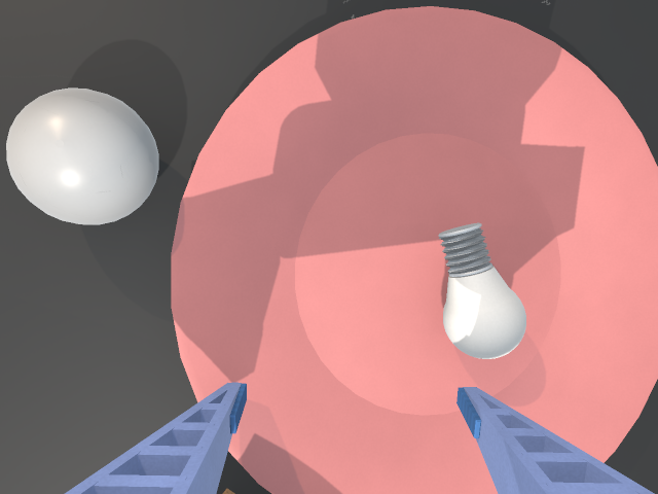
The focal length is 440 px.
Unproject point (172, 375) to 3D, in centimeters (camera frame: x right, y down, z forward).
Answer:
(-6.0, 4.9, 16.7)

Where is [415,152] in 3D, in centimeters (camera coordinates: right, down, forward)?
(3.6, -3.8, 17.9)

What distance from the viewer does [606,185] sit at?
0.185 meters

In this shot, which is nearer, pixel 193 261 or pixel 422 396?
pixel 193 261

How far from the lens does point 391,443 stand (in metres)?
0.174

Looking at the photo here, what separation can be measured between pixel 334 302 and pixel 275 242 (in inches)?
1.33

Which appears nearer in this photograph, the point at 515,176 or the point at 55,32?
the point at 55,32

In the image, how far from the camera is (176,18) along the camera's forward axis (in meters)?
0.166

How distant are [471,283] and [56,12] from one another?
18.0 cm

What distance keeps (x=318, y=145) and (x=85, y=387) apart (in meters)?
0.125

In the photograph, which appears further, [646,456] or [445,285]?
[646,456]

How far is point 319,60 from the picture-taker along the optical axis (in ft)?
0.521

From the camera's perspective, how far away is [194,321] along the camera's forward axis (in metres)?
0.152

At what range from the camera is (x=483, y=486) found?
17.5 cm

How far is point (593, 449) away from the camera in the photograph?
18.0cm

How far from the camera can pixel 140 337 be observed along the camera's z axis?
0.542 ft

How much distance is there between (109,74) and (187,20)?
0.118 ft

